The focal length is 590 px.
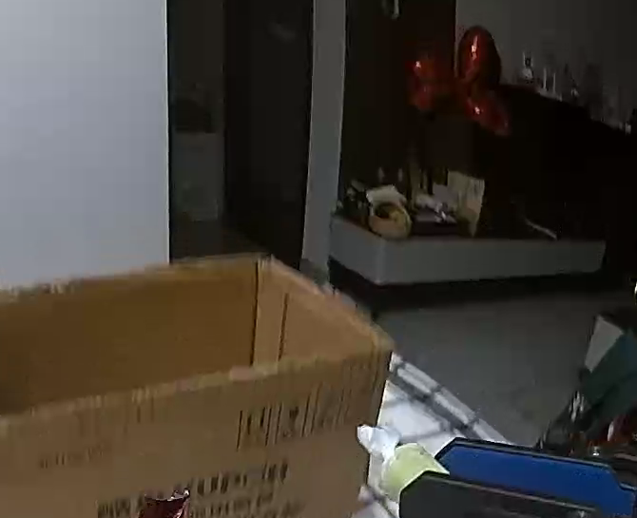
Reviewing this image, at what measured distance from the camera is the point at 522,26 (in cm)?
302.3

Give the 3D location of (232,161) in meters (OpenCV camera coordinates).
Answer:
(-0.501, -0.611, 3.587)

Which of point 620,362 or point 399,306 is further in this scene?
point 399,306

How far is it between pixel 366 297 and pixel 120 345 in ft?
7.56

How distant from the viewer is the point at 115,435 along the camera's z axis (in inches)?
8.89

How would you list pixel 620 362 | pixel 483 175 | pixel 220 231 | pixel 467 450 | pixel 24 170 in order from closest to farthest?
pixel 467 450 → pixel 620 362 → pixel 24 170 → pixel 483 175 → pixel 220 231

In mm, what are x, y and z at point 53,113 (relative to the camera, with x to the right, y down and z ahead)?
(-583, -368, 1250)

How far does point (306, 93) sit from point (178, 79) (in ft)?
3.53

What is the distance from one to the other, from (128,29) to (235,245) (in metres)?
2.13

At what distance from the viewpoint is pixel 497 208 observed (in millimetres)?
3046

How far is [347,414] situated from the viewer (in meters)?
0.30

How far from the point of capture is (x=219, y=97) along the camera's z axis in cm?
359.7

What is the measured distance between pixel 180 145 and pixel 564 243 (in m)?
2.30

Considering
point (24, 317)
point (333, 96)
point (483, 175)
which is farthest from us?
point (483, 175)

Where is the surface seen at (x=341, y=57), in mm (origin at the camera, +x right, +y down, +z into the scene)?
(154, -915, 2565)

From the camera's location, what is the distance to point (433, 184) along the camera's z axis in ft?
9.34

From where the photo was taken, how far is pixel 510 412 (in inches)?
77.99

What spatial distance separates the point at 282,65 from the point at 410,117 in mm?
743

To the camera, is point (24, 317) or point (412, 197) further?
point (412, 197)

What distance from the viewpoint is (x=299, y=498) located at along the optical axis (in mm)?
305

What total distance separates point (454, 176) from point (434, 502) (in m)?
2.78

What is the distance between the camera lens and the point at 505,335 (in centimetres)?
265.4

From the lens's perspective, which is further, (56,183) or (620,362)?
(56,183)
